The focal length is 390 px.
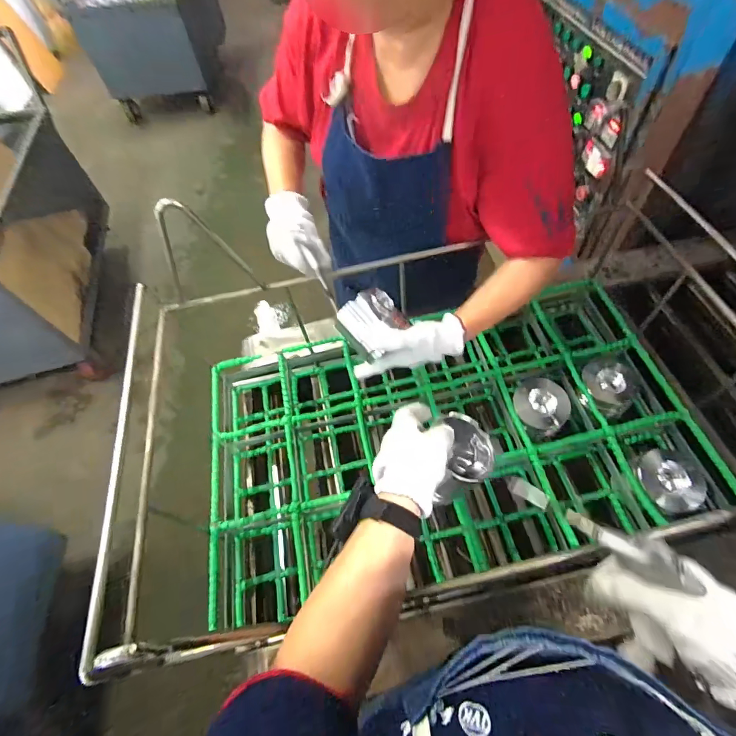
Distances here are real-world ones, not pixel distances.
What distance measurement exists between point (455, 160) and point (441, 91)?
83 mm

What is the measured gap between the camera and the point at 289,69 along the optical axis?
23.92 inches

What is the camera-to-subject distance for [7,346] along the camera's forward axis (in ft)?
5.604

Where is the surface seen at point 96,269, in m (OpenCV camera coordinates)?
(-1.296, -0.469, 1.915)

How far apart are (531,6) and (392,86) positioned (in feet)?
0.577

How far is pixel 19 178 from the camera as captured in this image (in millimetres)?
1444

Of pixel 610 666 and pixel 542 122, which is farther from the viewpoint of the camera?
pixel 542 122

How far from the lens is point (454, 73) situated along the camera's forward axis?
478mm

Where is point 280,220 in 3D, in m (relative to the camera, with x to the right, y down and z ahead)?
(-0.148, -0.251, 0.674)

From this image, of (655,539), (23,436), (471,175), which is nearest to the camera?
(655,539)

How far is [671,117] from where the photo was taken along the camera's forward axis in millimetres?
726

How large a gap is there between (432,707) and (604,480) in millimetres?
586

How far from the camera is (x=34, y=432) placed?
1.767m

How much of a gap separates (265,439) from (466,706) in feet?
2.055

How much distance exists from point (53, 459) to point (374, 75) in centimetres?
209.1

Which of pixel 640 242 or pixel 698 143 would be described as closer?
pixel 698 143

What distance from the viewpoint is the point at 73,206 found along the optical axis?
1790mm

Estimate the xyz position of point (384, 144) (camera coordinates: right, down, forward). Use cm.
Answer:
(2.6, -32.1, 56.4)

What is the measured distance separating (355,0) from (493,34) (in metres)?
0.177

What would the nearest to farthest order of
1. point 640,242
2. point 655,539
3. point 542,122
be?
point 655,539
point 542,122
point 640,242

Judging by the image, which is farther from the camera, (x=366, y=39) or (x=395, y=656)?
(x=395, y=656)

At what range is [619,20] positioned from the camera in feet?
2.604

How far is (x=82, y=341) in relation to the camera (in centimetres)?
168.8
